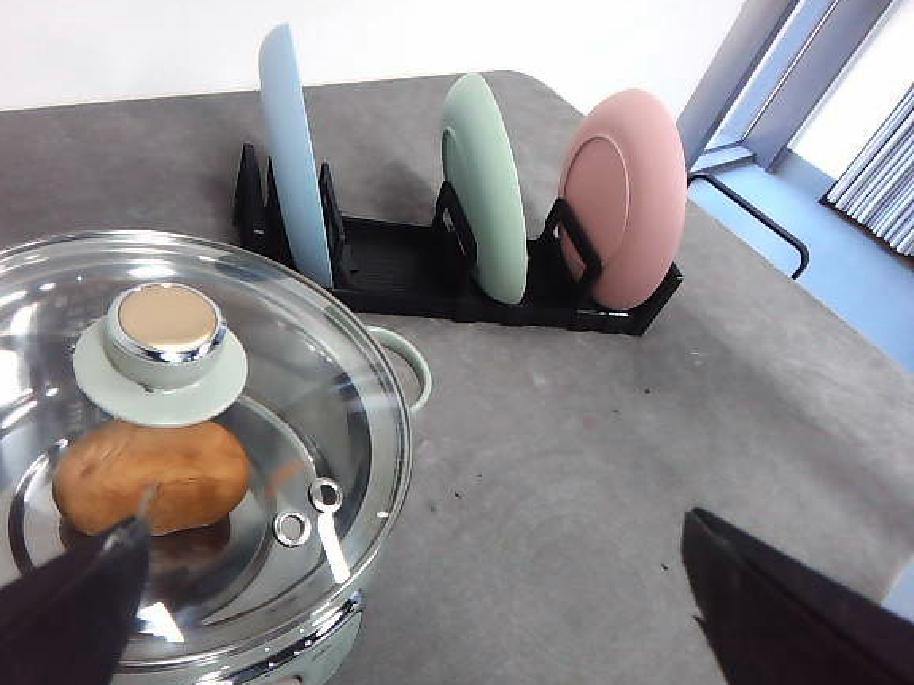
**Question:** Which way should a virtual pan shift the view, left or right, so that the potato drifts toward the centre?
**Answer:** Left.

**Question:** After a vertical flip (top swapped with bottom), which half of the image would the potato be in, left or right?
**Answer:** Left.

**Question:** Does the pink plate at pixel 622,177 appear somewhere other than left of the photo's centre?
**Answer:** Yes.

